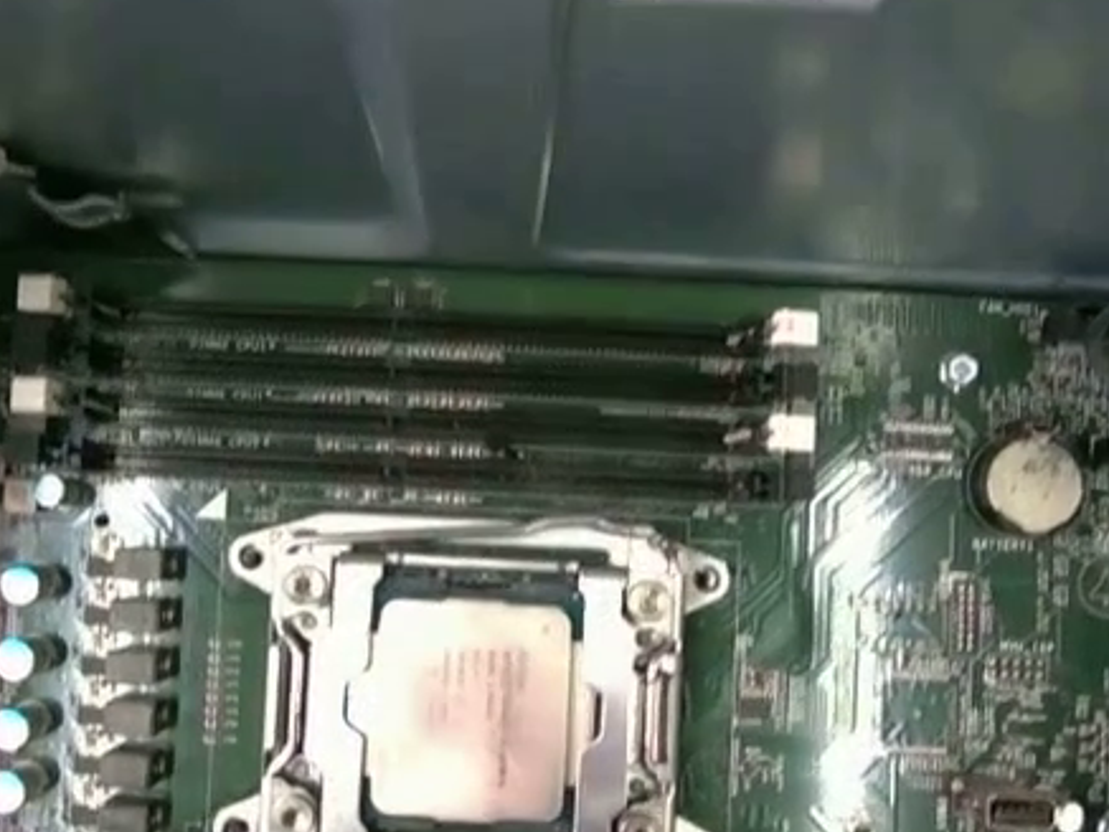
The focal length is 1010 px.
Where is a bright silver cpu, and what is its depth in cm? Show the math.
Pixel: (473, 673)
Edges: (268, 699), (679, 711)
Size in pixels = √((679 − 268)² + (711 − 699)²) = 411 px
Physical size ≈ 8.2 cm
Depth = focal length × physical size / size in pixels = 1010 × 8.2 / 411 = 20.2 cm
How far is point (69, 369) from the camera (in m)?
0.199
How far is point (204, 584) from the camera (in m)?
0.208
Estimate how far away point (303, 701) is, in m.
0.202
